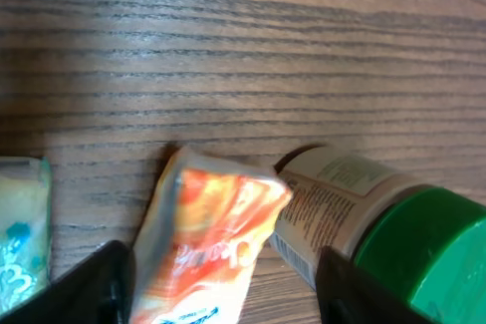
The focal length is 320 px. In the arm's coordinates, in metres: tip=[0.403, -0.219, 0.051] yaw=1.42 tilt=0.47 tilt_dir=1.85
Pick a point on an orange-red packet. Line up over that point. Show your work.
Orange-red packet: at (219, 199)
Spot straight below the gripper: (187, 218)
Error right in the picture ~ 0.014 m
Error up in the picture ~ 0.004 m
Picture right, in the arm's axes = (cos(yaw), sin(yaw)) = (cos(1.42), sin(1.42)) = (0.150, 0.989)
Picture up, in the arm's axes = (-sin(yaw), cos(yaw)) = (-0.989, 0.150)
Move = error right * picture right + error up * picture up = 0.014 * (0.150, 0.989) + 0.004 * (-0.989, 0.150) = (-0.002, 0.014) m
Target = tip + move = (0.403, -0.219) + (-0.002, 0.014) = (0.401, -0.205) m
Distance to move = sqrt((-0.002)**2 + 0.014**2) = 0.014 m
Lined up to begin with (within 0.02 m)? 0.014 < 0.02, so yes
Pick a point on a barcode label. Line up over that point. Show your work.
Barcode label: at (288, 253)
Spot straight below the gripper: (187, 218)
Error right in the picture ~ 0.049 m
Error up in the picture ~ -0.029 m
Picture right, in the arm's axes = (cos(yaw), sin(yaw)) = (cos(1.42), sin(1.42)) = (0.150, 0.989)
Picture up, in the arm's axes = (-sin(yaw), cos(yaw)) = (-0.989, 0.150)
Move = error right * picture right + error up * picture up = 0.049 * (0.150, 0.989) + (-0.029) * (-0.989, 0.150) = (0.036, 0.044) m
Target = tip + move = (0.403, -0.219) + (0.036, 0.044) = (0.439, -0.175) m
Distance to move = sqrt(0.036**2 + 0.044**2) = 0.057 m
Lined up to begin with (within 0.02 m)? 0.057 >= 0.02, so no
